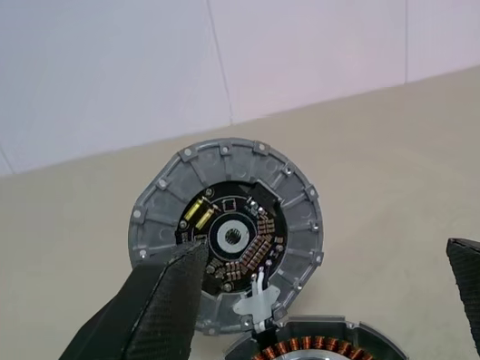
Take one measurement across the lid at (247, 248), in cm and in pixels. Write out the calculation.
Actual span ≈ 9.0 cm
Edge pixels: (164, 166), (295, 296)
Span in pixels = √((295 − 164)² + (296 − 166)²) = 185 px
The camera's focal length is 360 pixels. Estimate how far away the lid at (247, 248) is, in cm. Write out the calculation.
Distance = focal length × actual span ÷ span in pixels = 360 × 9.0 ÷ 185 = 17.5 cm
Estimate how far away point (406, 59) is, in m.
0.771
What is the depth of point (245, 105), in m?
0.670
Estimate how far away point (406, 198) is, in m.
0.342
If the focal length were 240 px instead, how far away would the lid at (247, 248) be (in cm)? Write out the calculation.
Distance = focal length × actual span ÷ span in pixels = 240 × 9.0 ÷ 185 = 11.7 cm
